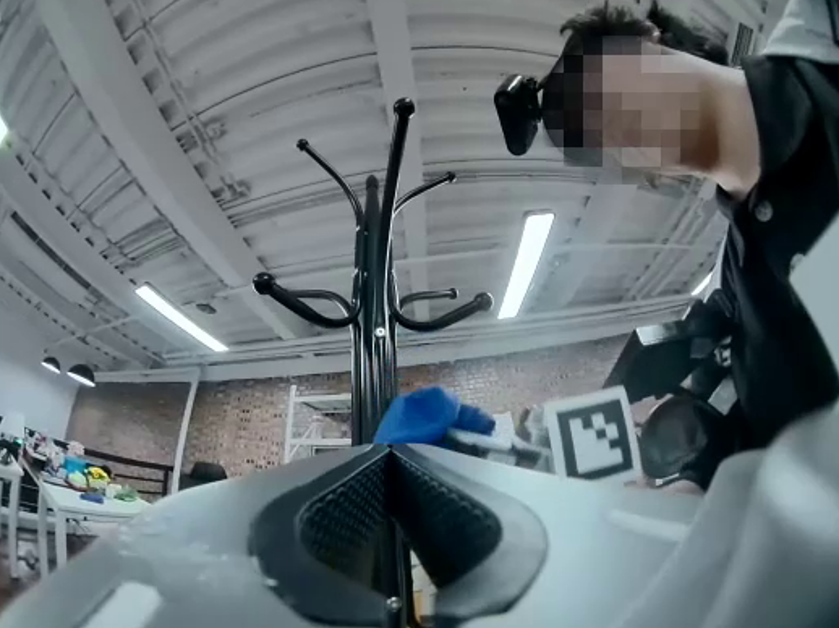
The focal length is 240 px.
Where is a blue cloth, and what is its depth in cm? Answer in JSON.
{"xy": [418, 416], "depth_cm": 20.7}
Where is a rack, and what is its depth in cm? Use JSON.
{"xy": [374, 309], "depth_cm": 26.6}
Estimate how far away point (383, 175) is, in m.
1.639
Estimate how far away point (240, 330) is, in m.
3.161
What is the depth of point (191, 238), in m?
1.525
